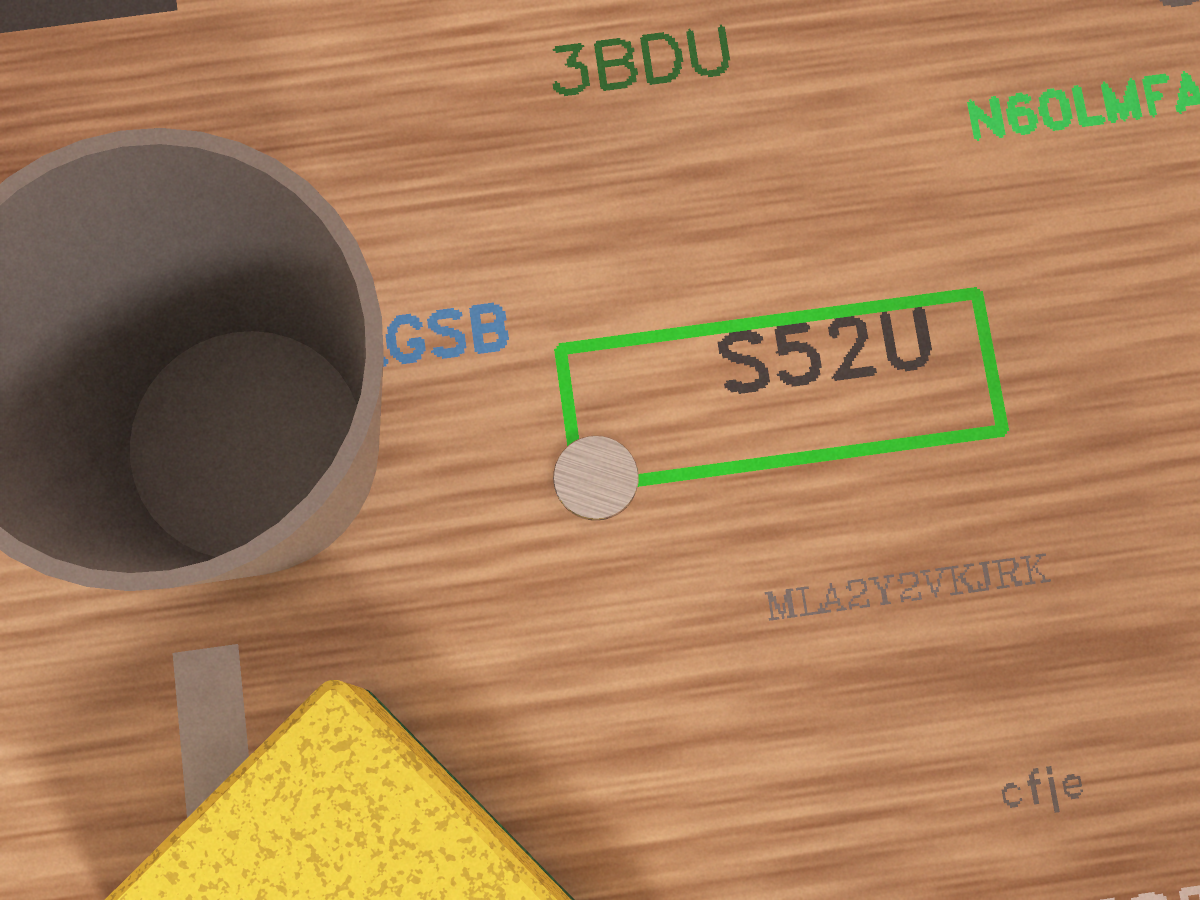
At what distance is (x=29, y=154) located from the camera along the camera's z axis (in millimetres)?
374

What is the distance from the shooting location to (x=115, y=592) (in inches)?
13.97

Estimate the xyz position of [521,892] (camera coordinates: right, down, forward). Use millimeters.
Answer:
(-15, 82, 306)

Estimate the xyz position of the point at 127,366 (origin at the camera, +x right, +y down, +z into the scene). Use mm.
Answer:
(-100, -18, 348)

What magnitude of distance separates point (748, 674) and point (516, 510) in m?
0.06

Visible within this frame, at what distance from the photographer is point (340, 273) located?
0.29m

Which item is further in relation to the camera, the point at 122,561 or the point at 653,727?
the point at 653,727

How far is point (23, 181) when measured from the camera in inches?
11.21

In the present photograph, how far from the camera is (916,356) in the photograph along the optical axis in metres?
0.36

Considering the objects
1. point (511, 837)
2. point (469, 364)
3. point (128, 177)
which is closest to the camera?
point (128, 177)

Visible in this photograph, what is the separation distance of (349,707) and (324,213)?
0.09 m

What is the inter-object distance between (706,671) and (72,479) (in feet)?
0.45

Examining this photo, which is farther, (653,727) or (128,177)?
(653,727)

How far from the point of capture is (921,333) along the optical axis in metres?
0.36

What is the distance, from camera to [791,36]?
379 mm

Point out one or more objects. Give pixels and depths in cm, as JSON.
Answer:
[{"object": "coin", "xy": [595, 477], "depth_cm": 35.7}]

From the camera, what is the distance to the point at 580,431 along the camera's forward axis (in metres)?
0.36

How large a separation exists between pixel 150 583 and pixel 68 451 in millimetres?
68
